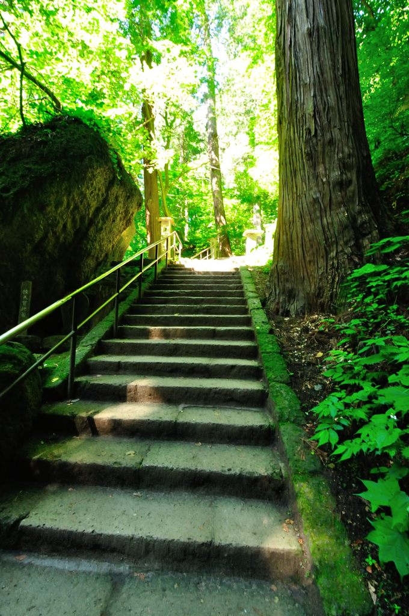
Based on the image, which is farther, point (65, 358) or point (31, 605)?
point (65, 358)

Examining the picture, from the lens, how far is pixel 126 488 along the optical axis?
193cm

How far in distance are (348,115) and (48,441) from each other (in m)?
4.46

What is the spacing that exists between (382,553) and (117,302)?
3.41 metres

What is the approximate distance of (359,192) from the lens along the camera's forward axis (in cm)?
319

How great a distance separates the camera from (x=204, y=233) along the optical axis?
18.8 m

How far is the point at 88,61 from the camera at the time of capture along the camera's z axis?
6137mm

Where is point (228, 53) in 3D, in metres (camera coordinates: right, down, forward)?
(1.19, -12.80, 14.27)

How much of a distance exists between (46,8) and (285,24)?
486 centimetres

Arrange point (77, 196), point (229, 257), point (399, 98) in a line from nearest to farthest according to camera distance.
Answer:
point (399, 98) < point (77, 196) < point (229, 257)

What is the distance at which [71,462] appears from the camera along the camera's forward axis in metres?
1.95

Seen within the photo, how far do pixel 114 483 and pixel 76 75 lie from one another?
7.61 m

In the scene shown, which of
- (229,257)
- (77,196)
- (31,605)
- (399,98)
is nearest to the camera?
(31,605)

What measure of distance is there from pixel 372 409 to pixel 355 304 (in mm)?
1310

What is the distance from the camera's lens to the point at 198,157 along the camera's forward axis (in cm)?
1351

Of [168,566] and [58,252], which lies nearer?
[168,566]

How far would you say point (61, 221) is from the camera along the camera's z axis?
4.88 m

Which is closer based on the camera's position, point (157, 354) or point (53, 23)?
point (157, 354)

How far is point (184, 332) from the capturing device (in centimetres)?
374

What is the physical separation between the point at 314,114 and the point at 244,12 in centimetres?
1459

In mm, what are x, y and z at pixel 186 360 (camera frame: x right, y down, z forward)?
(-196, 574, 3135)

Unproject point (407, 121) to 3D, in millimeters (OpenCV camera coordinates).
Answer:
(2816, -2582, 3941)

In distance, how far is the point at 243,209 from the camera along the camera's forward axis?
59.8ft
